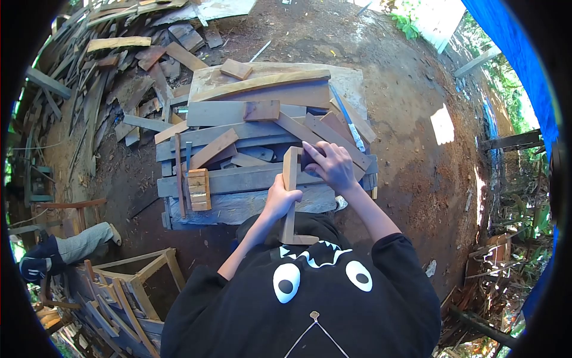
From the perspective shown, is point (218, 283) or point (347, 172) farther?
point (347, 172)

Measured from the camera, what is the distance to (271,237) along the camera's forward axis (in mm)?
429

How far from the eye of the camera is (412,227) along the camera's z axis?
4.921 ft

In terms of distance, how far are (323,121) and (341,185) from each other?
1.186 feet

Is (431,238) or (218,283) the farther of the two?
(431,238)

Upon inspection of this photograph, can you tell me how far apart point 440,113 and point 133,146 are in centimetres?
353.8

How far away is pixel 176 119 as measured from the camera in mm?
790

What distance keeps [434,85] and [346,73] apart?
6.992ft

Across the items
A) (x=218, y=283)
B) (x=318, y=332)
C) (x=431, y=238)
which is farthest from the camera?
(x=431, y=238)

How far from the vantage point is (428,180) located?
5.035ft

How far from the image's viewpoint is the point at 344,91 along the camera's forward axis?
30.02 inches

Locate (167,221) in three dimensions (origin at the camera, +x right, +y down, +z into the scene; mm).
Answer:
(-540, 179, 711)

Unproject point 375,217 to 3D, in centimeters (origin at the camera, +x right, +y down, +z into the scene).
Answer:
(20.3, 7.7, 36.7)

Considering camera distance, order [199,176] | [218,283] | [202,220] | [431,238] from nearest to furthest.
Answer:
[218,283] < [199,176] < [202,220] < [431,238]

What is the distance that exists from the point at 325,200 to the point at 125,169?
1.830 metres

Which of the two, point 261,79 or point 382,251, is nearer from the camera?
point 382,251

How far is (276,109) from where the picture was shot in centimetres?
64.4

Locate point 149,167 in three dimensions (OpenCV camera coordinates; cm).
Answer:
(-118.7, -14.1, 129.4)

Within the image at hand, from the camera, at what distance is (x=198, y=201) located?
60.9 centimetres

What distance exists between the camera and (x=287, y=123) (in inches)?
26.32

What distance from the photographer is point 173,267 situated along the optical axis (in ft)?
3.595

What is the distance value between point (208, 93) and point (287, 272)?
2.496 ft

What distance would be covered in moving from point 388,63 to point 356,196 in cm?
210.9
